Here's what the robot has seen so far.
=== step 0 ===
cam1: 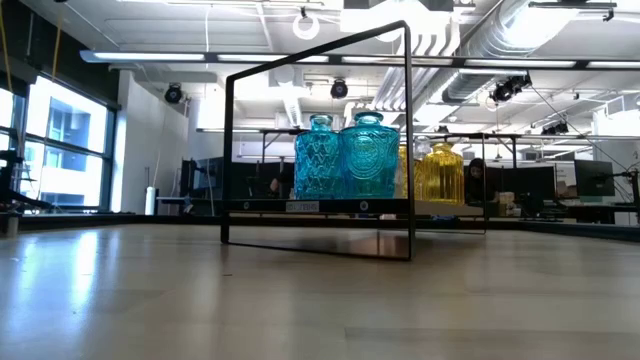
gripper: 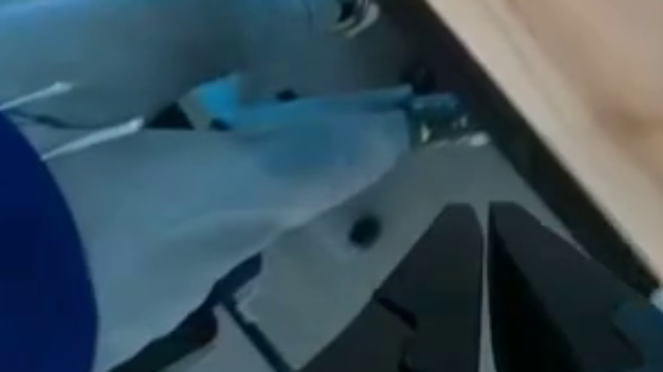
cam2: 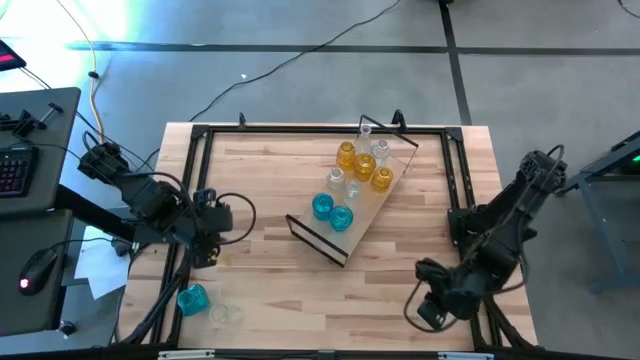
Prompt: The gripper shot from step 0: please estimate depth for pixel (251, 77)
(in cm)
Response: 153.4 centimetres

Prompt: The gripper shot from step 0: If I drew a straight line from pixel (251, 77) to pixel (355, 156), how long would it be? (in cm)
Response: 46.2 centimetres

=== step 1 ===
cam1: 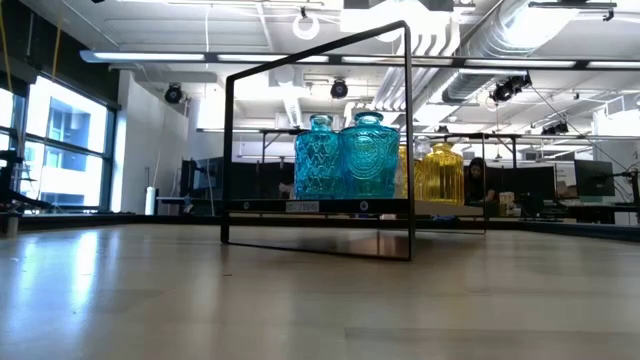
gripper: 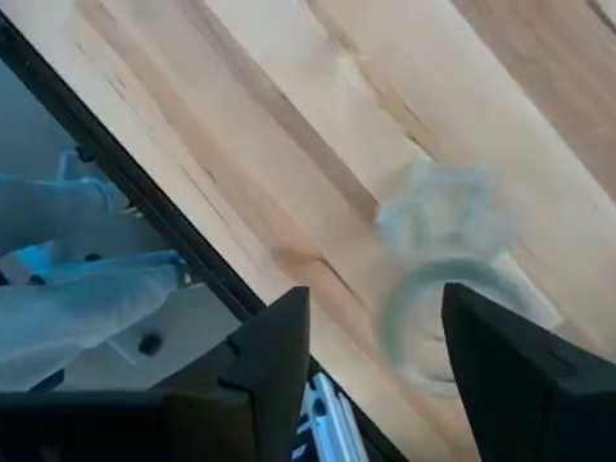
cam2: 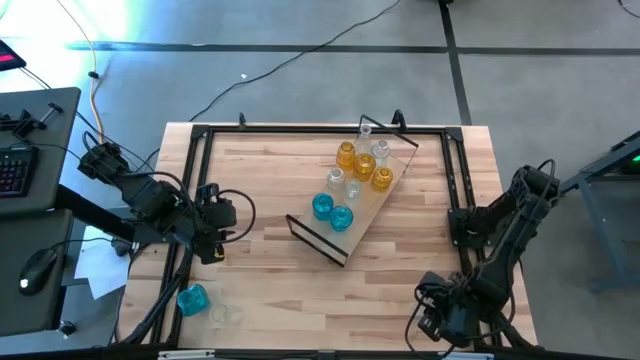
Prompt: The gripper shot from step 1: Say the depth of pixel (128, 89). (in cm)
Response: 24.6 centimetres

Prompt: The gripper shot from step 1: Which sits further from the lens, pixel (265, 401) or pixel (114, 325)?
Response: Pixel (114, 325)

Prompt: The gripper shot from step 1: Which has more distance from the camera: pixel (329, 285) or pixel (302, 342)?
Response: Pixel (329, 285)

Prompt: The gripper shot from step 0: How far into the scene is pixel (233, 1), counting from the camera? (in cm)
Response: 109.5 centimetres

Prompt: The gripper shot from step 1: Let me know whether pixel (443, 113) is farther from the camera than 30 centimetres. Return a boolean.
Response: False

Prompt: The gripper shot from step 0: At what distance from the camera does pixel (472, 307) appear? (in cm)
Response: 7.2 centimetres

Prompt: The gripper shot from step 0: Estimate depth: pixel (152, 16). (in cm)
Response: 92.4 centimetres

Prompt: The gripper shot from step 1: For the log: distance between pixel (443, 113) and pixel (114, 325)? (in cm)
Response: 92.6 centimetres

